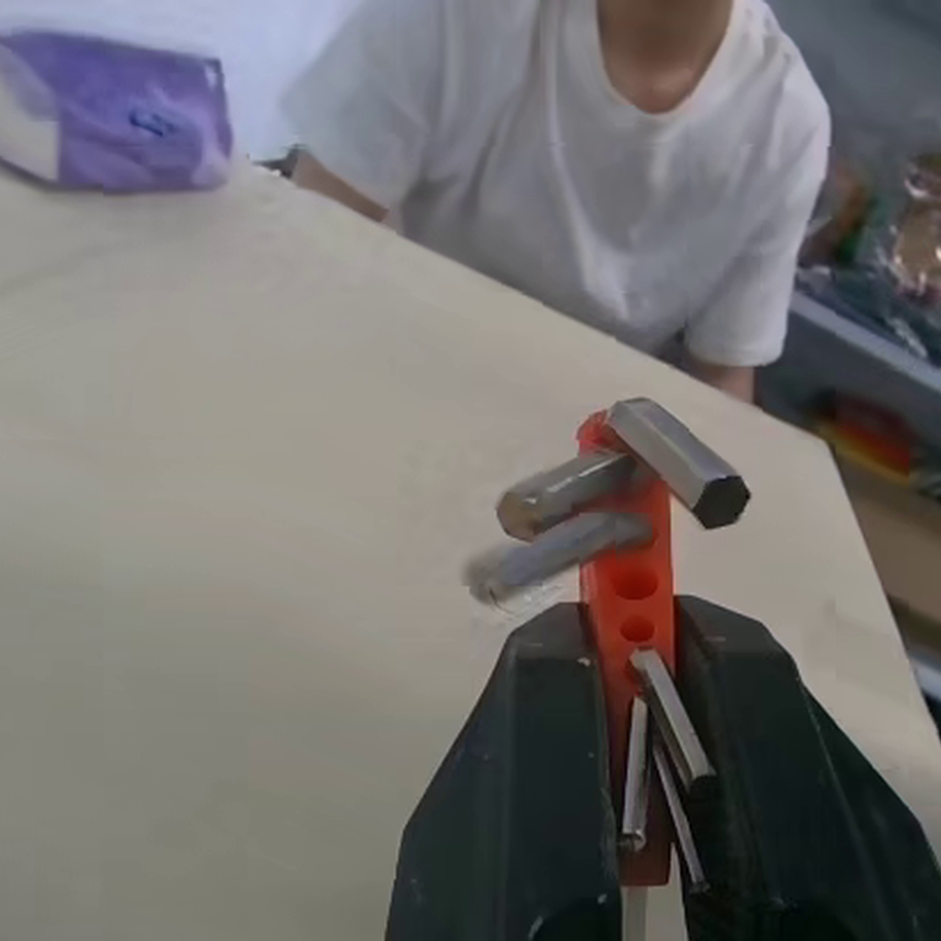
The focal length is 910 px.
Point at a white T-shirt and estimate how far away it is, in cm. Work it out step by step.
Location: (475, 115)
Edge pixels: (349, 183), (820, 183)
Span in the image = 820 - 349 = 471 px
Actual span ~ 42.3 cm
Depth = focal length * actual span / span in the image = 910 * 42.3 / 471 = 81.7 cm
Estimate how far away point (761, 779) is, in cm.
6.7
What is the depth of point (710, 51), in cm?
74.8
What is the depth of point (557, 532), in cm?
8.5
